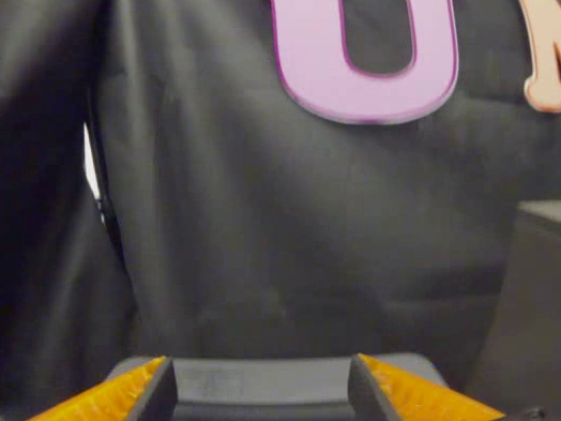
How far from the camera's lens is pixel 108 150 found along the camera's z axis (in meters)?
0.414

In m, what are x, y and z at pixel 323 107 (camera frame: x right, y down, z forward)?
(0.063, -0.171, 0.487)

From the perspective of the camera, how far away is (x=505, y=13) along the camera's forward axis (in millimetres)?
376

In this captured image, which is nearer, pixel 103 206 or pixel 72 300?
pixel 72 300

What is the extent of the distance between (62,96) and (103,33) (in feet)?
0.422

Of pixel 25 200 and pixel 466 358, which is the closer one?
pixel 25 200

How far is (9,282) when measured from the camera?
11.54 inches

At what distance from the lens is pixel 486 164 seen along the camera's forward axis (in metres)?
0.475

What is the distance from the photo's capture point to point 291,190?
52.2cm

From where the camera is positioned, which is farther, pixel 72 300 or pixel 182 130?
pixel 182 130

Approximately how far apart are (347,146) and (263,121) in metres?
0.129

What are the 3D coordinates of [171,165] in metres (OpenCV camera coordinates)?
(-0.154, -0.074, 0.479)

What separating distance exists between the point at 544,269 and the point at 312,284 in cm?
38.8

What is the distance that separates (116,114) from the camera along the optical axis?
40.4 centimetres

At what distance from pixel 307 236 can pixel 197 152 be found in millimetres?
222

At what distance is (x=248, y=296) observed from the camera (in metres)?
0.562

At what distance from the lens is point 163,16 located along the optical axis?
44.5 cm
